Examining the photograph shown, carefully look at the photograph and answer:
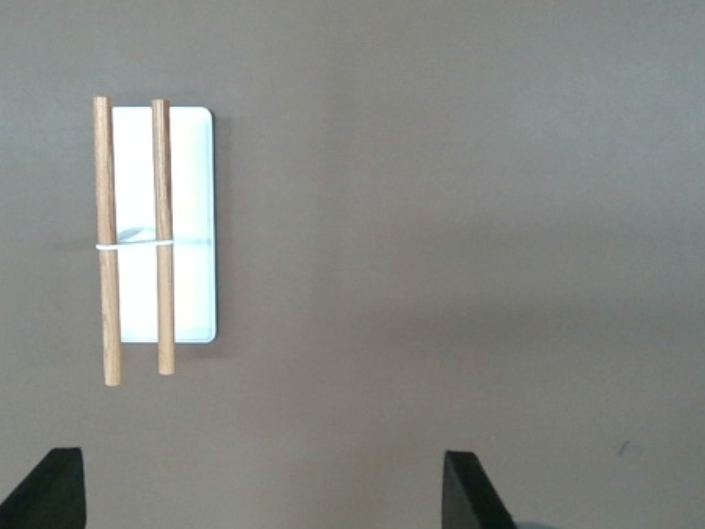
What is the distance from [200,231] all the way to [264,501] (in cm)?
30.9

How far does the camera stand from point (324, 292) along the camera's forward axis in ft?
2.108

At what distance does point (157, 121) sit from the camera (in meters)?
0.493

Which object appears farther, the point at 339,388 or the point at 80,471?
the point at 339,388

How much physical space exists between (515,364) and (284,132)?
34.9cm

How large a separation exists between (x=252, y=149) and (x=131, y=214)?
0.138 metres

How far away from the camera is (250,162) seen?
2.016 ft

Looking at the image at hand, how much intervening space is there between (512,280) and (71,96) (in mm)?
493

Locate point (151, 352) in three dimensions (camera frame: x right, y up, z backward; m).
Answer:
(-0.215, -0.094, -0.636)

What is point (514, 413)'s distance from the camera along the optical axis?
68.3 centimetres

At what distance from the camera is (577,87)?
2.081 feet

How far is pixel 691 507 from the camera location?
0.720 m

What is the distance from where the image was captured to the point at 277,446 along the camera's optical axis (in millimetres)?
664

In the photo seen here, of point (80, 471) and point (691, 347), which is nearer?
point (80, 471)

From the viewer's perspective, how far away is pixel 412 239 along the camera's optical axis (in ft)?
2.108

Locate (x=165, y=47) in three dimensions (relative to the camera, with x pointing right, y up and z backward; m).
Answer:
(-0.187, 0.216, -0.590)

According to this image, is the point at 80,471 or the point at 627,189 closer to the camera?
the point at 80,471

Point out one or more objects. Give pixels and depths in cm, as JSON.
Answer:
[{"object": "rack", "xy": [195, 220], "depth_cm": 61.1}]
